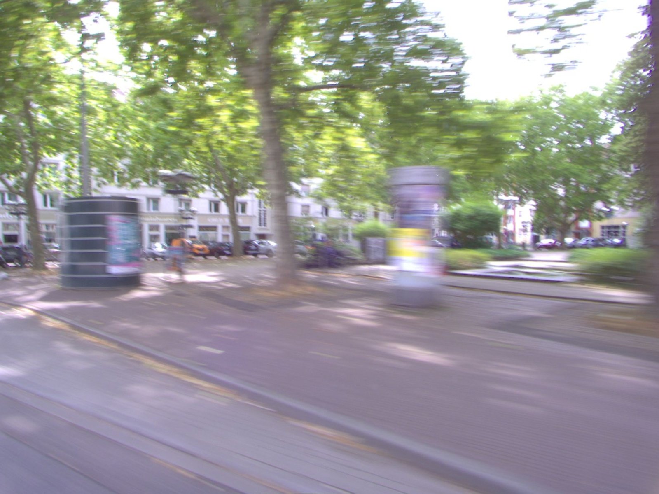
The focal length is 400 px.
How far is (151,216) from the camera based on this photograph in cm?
4696

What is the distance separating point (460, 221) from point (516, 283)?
14.2 m

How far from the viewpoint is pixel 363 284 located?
12.9m

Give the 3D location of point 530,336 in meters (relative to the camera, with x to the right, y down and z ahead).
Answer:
(3.08, 1.33, 6.42)

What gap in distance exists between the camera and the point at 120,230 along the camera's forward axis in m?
12.0

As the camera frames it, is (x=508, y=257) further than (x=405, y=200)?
Yes

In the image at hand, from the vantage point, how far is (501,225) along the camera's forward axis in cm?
2512

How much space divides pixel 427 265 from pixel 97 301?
8187 millimetres

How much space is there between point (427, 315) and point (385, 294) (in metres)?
2.75

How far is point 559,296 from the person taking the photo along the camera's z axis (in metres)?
9.88

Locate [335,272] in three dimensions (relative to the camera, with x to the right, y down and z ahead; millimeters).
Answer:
(237, 1001, 16353)

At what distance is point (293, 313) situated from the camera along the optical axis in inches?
309

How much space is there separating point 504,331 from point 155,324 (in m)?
6.01

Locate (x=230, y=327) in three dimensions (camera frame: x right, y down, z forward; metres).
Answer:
(-1.72, 1.33, 6.89)

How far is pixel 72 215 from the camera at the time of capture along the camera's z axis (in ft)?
39.2

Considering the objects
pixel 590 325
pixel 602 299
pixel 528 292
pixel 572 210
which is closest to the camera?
pixel 590 325

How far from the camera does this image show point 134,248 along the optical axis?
12.4 metres

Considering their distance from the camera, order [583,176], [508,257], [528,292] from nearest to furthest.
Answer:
[528,292] < [508,257] < [583,176]

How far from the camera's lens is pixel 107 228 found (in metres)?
11.8

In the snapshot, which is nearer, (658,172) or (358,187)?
(658,172)

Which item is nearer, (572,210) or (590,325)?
(590,325)

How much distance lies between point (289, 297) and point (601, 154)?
51.4 m

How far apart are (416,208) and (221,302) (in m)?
4.95
